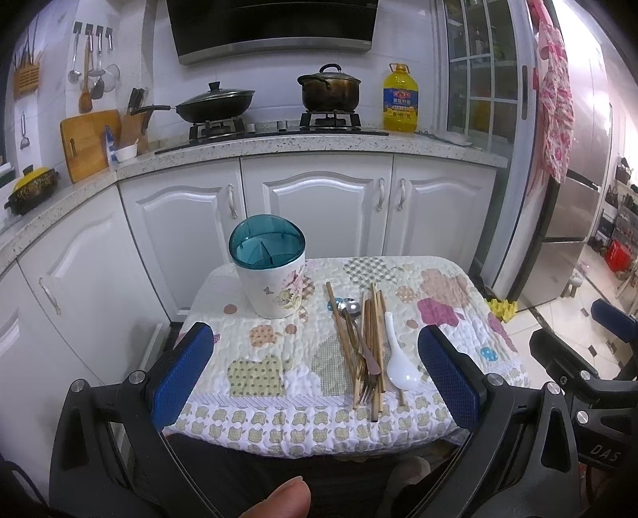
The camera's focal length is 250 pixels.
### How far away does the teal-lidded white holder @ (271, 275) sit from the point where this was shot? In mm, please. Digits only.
349

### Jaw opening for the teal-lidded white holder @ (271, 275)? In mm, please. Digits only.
105

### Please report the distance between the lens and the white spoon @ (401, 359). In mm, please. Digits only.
321

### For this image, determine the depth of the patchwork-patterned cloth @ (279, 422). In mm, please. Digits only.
255

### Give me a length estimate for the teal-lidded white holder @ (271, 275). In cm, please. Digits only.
18.2

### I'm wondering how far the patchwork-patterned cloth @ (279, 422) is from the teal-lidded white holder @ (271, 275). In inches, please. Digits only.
8.0

